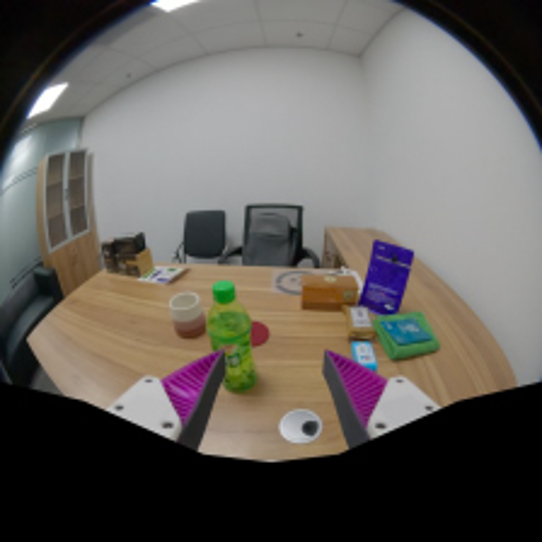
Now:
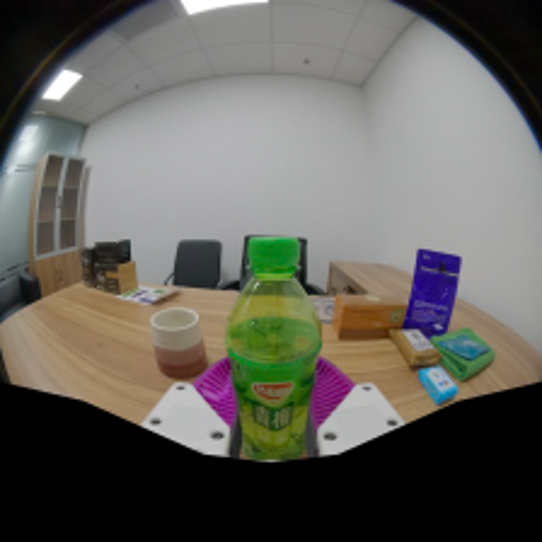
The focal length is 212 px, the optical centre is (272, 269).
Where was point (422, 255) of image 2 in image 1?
[377, 245]
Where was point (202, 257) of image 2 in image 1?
[208, 226]
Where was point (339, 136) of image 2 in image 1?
[336, 105]
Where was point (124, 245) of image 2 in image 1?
[140, 238]
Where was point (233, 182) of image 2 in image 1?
[232, 154]
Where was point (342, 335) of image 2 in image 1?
[304, 306]
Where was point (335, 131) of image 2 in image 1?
[331, 100]
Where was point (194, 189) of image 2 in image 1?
[196, 163]
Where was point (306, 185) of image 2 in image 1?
[303, 153]
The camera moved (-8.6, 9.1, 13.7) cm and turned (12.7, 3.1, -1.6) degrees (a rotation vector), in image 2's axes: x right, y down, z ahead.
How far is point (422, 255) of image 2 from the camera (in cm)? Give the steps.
Match in image 1: (377, 245)
Lens distortion: too large to triangulate
Depth ≈ 38.2 cm
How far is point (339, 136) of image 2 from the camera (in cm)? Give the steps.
Match in image 1: (336, 105)
Lens distortion: too large to triangulate
Depth ≈ 153.1 cm
